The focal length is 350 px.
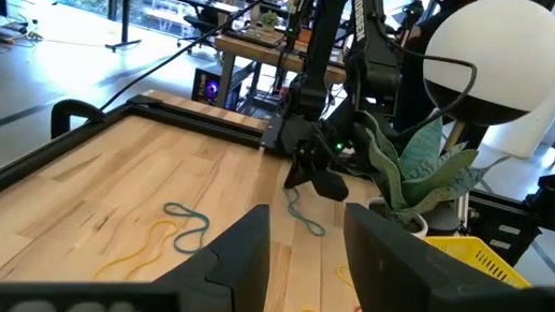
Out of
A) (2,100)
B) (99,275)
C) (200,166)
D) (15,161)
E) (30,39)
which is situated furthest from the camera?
(30,39)

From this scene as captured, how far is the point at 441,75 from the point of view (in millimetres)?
547

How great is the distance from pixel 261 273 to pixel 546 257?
2.991m

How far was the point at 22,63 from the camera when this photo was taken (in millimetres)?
3158

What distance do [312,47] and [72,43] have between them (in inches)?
170.47

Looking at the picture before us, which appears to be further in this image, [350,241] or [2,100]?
[2,100]

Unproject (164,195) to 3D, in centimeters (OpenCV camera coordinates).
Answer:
(-17.7, 6.2, 54.7)

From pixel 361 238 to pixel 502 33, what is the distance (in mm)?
541

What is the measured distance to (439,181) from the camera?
0.444m

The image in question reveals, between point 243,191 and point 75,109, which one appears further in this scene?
point 75,109

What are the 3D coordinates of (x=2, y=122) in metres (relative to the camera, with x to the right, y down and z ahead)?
(-1.754, -0.213, 2.209)

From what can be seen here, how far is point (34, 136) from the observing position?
216.8cm

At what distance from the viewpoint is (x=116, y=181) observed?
548mm

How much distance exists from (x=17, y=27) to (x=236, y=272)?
4.907m

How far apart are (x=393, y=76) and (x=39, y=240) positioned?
515 millimetres

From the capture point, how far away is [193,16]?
4464mm

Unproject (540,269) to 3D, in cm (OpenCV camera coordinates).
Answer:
(168.0, 72.6, 218.0)

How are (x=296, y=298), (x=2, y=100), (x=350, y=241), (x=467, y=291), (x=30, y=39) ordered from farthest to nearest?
1. (x=30, y=39)
2. (x=2, y=100)
3. (x=296, y=298)
4. (x=350, y=241)
5. (x=467, y=291)

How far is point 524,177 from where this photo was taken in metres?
3.544

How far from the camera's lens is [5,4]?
158.66 inches

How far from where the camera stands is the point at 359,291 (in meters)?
0.092

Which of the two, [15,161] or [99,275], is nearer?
[99,275]

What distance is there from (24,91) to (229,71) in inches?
70.06
